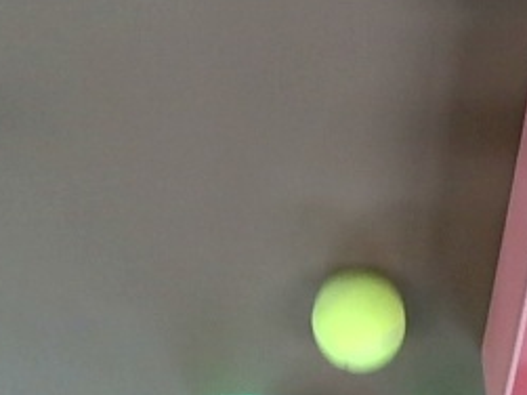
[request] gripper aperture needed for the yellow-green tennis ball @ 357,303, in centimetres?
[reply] I'd put it at 7 cm.
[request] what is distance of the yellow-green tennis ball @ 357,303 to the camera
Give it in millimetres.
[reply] Roughly 581 mm from the viewpoint.
